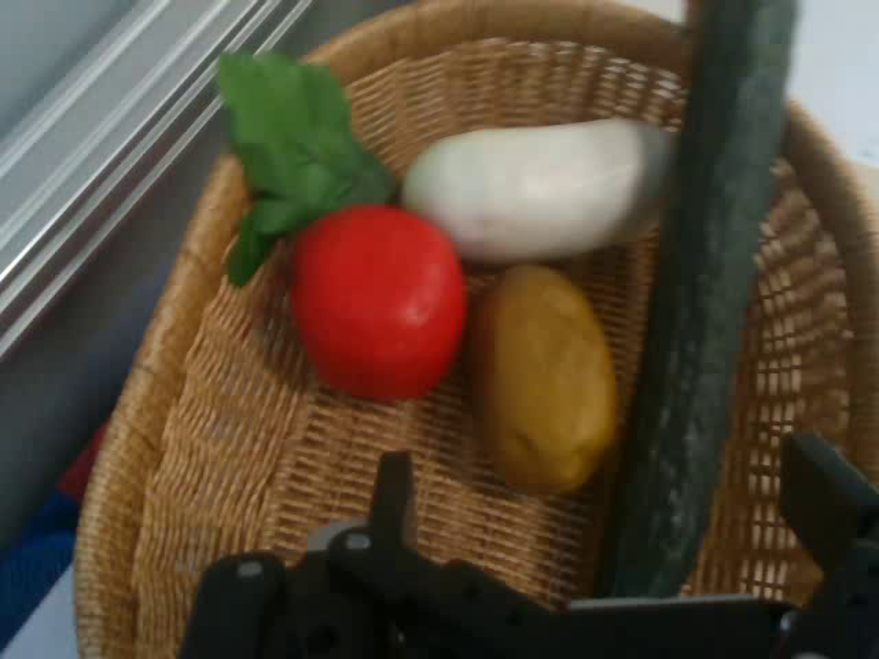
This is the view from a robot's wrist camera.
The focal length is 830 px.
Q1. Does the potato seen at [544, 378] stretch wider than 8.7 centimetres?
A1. no

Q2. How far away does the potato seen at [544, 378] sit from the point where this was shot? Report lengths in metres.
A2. Close to 0.299 metres.

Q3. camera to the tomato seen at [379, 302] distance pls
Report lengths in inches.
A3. Around 11.8 inches.

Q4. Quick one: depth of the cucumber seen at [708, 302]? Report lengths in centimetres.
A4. The cucumber seen at [708, 302] sits about 30.4 centimetres away.

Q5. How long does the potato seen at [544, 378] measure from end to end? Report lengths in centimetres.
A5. Around 8.9 centimetres, longest side.

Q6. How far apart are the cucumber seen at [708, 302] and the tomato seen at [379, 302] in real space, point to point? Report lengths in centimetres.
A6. The distance is about 12.0 centimetres.

